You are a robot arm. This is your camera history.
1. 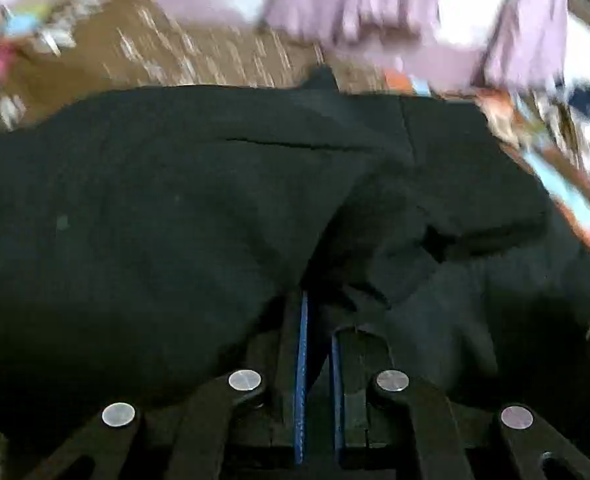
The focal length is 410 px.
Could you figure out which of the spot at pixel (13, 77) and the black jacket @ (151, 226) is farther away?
The spot at pixel (13, 77)
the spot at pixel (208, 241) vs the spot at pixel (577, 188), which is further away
The spot at pixel (577, 188)
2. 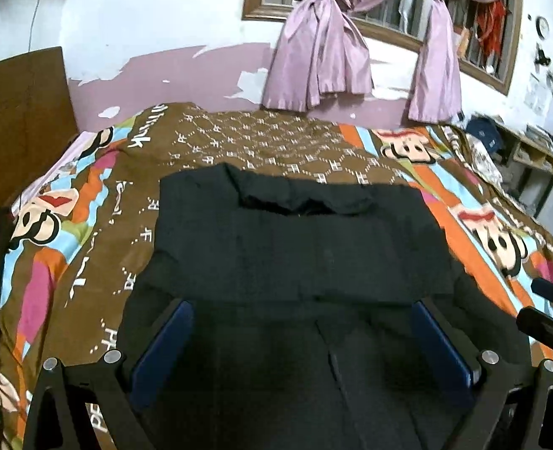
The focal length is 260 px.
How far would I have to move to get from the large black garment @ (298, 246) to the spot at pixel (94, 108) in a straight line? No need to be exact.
Around 127 centimeters
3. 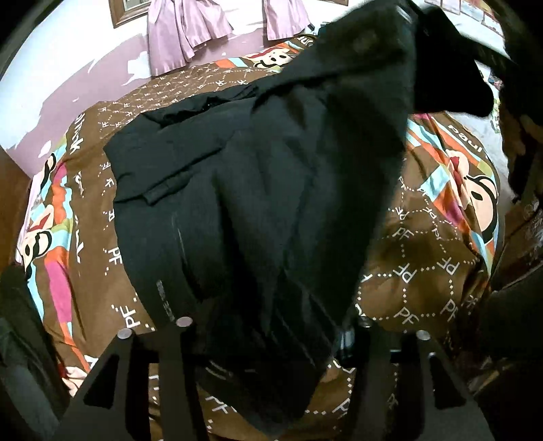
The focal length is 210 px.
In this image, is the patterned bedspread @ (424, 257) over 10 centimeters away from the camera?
Yes
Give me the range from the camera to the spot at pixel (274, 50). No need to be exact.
Around 89 centimeters
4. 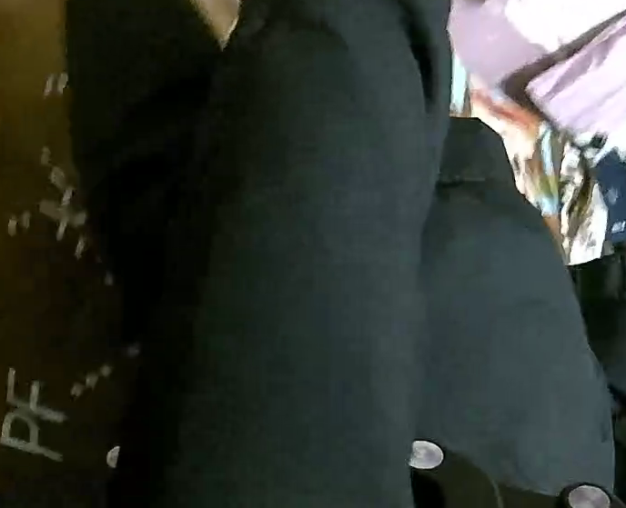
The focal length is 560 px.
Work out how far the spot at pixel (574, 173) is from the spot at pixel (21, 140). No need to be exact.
Around 138 centimeters
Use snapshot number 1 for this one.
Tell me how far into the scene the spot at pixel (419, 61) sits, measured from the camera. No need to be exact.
Around 116 centimeters
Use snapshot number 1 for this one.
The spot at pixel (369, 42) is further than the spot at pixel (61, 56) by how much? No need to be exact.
Around 56 centimeters
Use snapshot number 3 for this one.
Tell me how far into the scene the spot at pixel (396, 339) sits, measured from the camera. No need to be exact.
Around 7 centimeters
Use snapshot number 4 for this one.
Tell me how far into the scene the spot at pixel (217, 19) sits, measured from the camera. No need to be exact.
Around 37 centimeters
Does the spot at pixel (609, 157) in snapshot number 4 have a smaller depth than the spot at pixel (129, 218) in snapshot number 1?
No
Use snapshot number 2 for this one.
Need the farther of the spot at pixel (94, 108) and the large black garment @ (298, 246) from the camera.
The spot at pixel (94, 108)
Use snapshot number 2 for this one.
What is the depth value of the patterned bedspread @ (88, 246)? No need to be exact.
Around 40 centimeters
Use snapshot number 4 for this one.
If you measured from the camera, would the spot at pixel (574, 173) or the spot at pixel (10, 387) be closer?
The spot at pixel (10, 387)
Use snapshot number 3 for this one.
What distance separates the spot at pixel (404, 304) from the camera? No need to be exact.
Around 24 centimeters
